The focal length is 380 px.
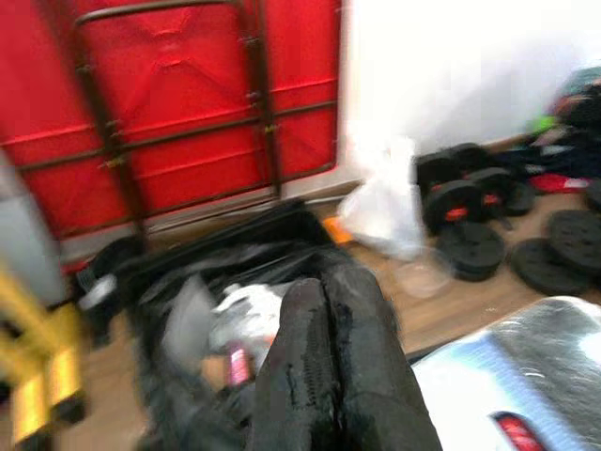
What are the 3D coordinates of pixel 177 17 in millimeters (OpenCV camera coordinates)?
(-271, -442, 823)

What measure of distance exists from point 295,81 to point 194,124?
287 millimetres

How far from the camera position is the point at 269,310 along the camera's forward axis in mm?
818

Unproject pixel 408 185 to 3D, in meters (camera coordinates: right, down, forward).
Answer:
(0.308, -0.107, 1.121)

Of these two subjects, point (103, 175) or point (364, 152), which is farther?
point (364, 152)

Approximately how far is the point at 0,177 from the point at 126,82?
0.399 m

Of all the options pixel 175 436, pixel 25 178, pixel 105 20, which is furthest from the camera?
pixel 25 178

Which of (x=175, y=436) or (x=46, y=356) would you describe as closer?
(x=175, y=436)

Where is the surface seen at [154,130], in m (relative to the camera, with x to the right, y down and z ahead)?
(-0.368, -0.227, 0.942)

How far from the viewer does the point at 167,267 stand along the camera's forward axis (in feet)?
2.729

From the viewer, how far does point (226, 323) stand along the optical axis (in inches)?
32.84

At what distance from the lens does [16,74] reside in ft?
2.564

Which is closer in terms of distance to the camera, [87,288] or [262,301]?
[262,301]

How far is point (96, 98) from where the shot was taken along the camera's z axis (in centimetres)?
81.2

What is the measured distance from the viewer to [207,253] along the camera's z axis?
86.1 cm

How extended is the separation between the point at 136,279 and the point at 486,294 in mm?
924

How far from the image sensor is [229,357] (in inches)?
31.68

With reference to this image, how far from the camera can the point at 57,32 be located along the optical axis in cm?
74.2

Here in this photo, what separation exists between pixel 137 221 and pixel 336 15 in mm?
734

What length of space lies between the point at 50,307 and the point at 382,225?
0.922 meters

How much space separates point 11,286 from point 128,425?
0.399 m

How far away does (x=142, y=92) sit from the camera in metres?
0.882

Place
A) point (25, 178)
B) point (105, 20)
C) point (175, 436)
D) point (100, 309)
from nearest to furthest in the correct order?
point (175, 436), point (105, 20), point (25, 178), point (100, 309)
